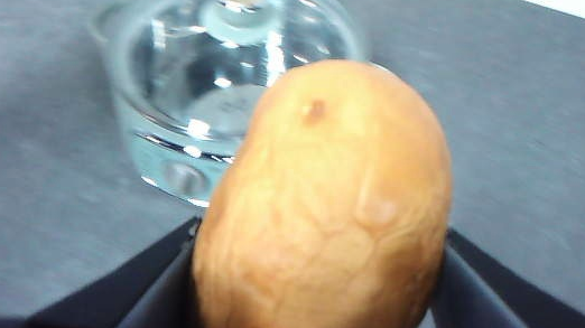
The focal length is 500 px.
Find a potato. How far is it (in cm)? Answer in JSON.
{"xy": [319, 245], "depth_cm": 8.5}
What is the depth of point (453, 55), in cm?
70.5
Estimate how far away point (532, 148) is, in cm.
61.1
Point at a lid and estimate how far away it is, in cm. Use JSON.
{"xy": [195, 48], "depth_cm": 56.5}
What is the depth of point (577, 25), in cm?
77.9
